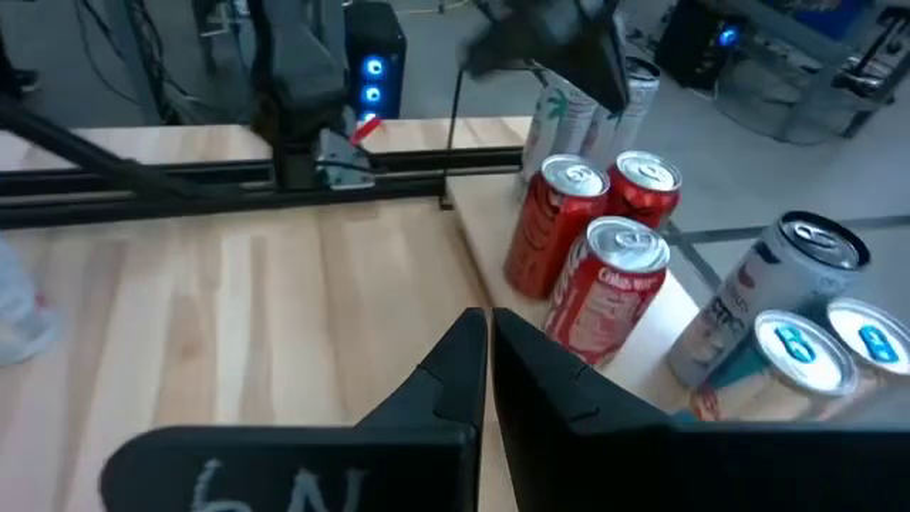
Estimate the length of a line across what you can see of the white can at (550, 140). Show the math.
Physical span ≈ 5.6 cm
Endpoints: (527, 133), (580, 150)
Span in the image = √((580 - 527)² + (150 - 133)²) = 56 px
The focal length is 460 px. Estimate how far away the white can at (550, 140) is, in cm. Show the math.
Depth = focal length × physical span / span in the image = 460 × 5.6 / 56 = 46.0 cm
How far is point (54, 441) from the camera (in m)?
0.330
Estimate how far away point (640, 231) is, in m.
0.316
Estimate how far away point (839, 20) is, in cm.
259.3
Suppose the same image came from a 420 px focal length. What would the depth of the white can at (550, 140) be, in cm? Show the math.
Depth = focal length × physical span / span in the image = 420 × 5.6 / 56 = 42.0 cm
